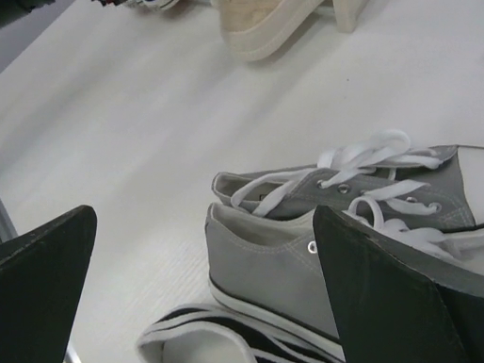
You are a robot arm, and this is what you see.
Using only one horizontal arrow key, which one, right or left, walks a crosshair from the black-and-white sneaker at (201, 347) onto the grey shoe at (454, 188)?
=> right
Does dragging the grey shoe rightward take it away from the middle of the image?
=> yes
